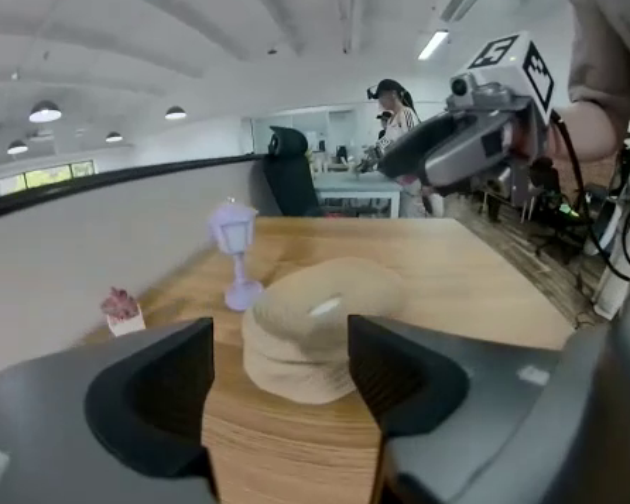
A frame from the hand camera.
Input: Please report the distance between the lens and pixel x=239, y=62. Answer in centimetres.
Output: 414.7 centimetres or so.
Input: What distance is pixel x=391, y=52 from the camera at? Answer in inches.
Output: Looks like 150.3 inches.
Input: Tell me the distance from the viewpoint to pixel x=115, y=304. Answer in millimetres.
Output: I'd say 238 millimetres.
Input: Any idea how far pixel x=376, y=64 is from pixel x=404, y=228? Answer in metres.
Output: About 5.743 metres.
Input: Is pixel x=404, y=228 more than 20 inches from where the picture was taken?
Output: Yes.
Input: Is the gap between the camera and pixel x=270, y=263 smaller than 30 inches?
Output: Yes.
